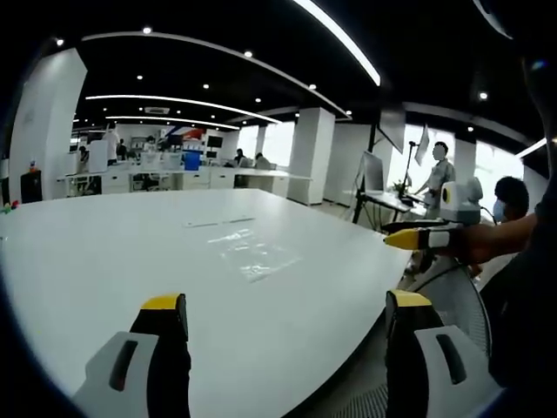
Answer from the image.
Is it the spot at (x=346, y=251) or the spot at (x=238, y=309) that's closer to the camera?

The spot at (x=238, y=309) is closer.

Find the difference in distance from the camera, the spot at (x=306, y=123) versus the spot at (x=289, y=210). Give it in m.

3.50 m behind.

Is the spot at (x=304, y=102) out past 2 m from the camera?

yep

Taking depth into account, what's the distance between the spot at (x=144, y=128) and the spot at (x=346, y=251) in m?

Straight line: 6.58 m.

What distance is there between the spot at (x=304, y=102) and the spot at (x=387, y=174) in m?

Roughly 2.84 m.

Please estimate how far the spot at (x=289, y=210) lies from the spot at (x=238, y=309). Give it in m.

About 0.71 m apart.

